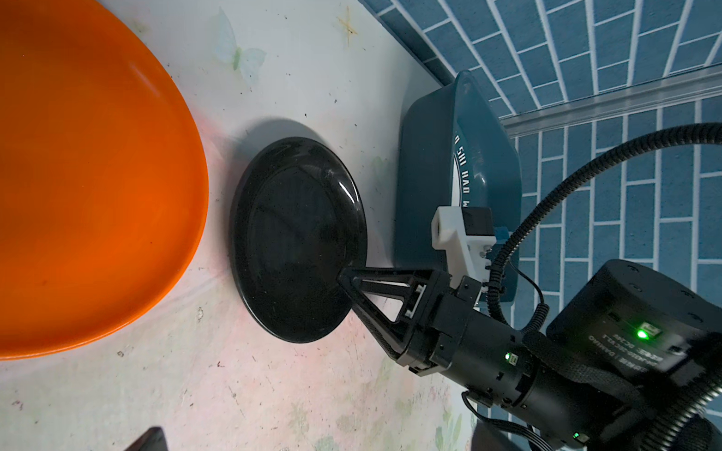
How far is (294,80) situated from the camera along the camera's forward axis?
10.34 inches

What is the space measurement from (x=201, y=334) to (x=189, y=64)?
0.16 meters

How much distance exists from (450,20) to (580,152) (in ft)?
1.31

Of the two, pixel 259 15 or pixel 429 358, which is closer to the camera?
pixel 429 358

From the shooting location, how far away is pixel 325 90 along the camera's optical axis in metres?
0.29

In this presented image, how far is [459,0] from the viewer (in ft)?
1.25

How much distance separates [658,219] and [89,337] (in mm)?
773

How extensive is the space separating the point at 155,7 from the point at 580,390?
1.048 feet

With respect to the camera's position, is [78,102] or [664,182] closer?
[78,102]

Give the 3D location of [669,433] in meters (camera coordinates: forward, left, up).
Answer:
(0.161, -0.145, -0.093)

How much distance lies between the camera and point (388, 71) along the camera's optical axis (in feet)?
1.26

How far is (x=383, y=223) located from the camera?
36.8 cm

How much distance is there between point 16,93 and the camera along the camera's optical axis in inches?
4.75

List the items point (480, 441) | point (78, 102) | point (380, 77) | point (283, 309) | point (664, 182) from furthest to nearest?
point (664, 182), point (380, 77), point (283, 309), point (78, 102), point (480, 441)

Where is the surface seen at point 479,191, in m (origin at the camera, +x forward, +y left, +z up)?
(0.616, -0.212, 0.054)

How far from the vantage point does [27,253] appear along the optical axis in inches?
4.67

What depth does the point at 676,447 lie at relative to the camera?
16.5 cm

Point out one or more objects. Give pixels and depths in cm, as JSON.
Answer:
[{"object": "orange plate", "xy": [30, 173], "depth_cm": 12.2}, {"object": "black plate", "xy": [294, 235], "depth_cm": 24.6}]
